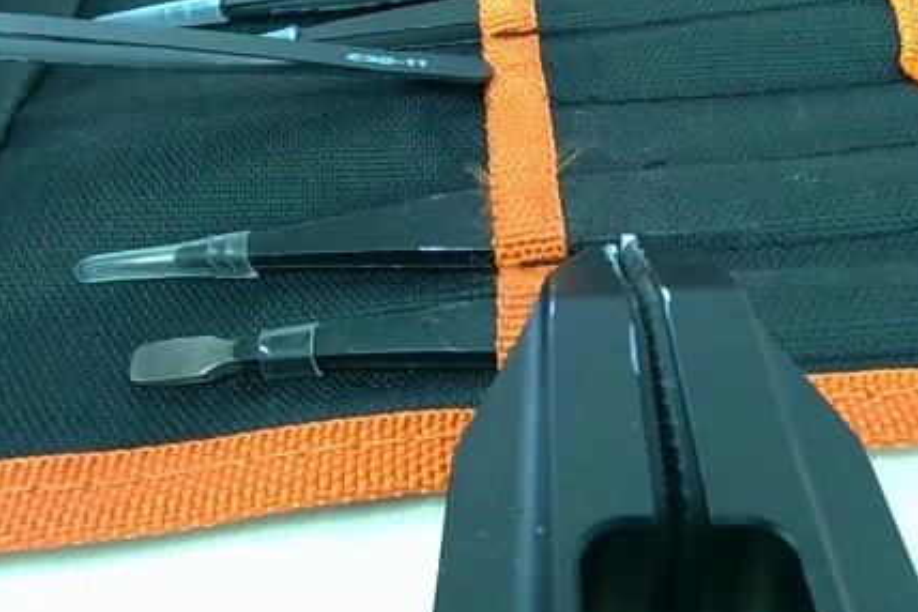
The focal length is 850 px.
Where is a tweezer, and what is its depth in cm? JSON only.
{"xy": [448, 334], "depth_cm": 10.9}
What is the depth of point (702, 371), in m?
0.07
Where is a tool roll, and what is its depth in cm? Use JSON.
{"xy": [735, 78], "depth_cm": 14.0}
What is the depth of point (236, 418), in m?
0.11
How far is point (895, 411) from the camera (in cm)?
9.8
